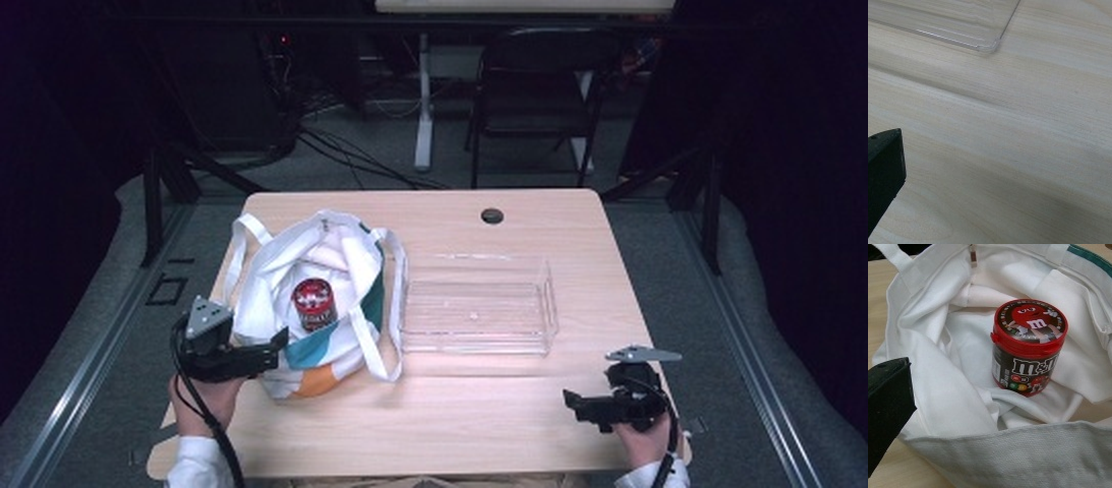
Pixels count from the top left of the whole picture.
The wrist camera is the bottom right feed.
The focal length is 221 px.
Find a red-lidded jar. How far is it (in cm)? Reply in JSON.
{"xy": [1029, 346], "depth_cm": 17.3}
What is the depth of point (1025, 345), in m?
0.173
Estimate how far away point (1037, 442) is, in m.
0.110
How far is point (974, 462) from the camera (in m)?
0.114
